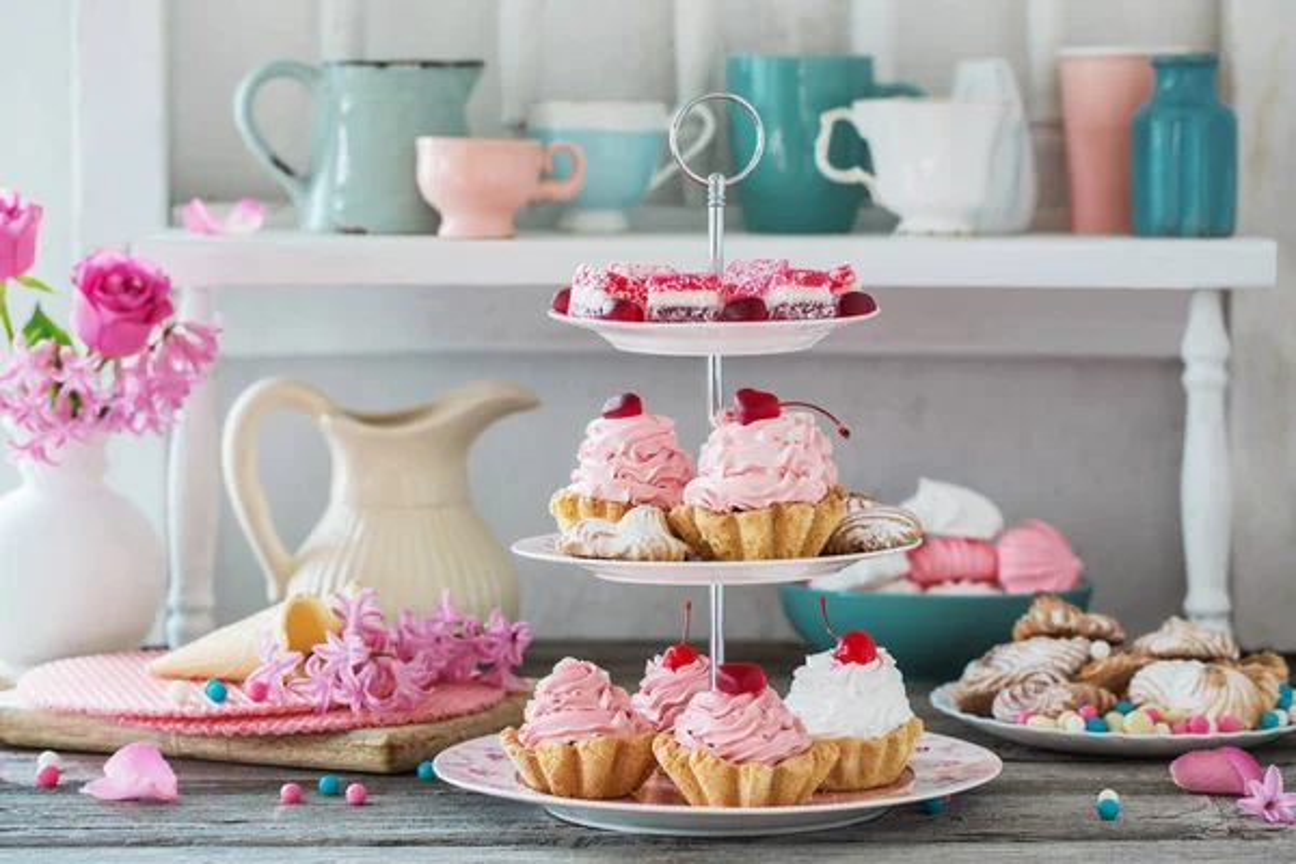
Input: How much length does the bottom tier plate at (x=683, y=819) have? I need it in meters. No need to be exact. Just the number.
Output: 0.3
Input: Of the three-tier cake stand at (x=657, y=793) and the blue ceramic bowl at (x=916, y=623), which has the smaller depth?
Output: three-tier cake stand
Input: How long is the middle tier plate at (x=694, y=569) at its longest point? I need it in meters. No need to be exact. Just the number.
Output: 0.2
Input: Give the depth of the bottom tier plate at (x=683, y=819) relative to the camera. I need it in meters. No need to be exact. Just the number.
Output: 1.5
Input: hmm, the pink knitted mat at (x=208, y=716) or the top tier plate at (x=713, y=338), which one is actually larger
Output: pink knitted mat
